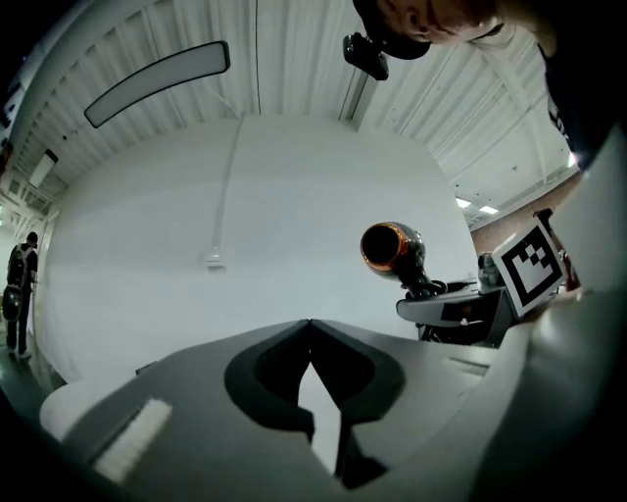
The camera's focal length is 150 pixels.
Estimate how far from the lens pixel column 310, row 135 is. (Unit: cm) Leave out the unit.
90.3
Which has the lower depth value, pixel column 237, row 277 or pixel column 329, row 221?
pixel column 237, row 277
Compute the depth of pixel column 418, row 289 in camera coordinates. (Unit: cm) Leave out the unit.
16.8
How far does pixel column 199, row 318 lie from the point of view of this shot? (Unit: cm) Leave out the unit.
49.5
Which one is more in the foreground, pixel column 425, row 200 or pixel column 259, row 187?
pixel column 259, row 187
